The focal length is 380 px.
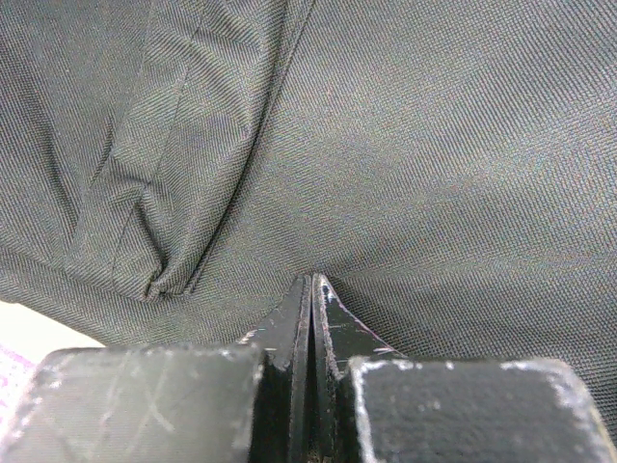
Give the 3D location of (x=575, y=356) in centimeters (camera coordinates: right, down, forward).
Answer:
(8.7, 4.0, 12.6)

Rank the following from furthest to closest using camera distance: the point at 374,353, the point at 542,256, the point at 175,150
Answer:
the point at 175,150 → the point at 542,256 → the point at 374,353

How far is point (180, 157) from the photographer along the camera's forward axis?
15.8 cm

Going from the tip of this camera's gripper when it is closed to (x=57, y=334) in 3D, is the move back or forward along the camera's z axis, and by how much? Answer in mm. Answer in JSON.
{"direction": "forward", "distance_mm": 39}

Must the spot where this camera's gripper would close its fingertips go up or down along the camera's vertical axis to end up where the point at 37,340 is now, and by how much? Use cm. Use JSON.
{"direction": "down", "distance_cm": 3.5}

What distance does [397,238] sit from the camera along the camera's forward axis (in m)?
0.138

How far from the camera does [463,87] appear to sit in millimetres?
133

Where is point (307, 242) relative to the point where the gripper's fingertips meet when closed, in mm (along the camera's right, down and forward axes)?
(-2, -16, 1)

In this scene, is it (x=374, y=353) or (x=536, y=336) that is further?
(x=536, y=336)

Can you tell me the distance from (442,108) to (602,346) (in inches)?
3.78

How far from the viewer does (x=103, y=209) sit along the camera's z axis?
16.2 centimetres

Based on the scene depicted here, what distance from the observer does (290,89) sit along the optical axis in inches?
5.79

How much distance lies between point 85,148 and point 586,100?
0.660 feet

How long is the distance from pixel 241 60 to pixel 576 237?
0.443 ft

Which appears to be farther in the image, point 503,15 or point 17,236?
point 17,236

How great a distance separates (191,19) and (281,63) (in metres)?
0.041

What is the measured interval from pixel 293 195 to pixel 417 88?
0.198ft

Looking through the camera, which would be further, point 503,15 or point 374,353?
point 503,15

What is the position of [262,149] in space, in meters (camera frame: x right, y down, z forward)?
(-0.022, -0.036, 0.152)

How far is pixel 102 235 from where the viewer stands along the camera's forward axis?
15.9cm

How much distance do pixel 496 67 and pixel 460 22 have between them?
0.81 inches

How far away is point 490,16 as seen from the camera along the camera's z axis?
13.0 centimetres

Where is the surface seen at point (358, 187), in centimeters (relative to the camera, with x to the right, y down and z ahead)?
(1.6, -1.9, 14.2)

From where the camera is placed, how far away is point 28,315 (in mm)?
192

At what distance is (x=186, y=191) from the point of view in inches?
6.13

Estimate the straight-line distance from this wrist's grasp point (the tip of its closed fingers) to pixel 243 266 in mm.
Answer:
33

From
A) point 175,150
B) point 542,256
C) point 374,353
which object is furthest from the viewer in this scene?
point 175,150
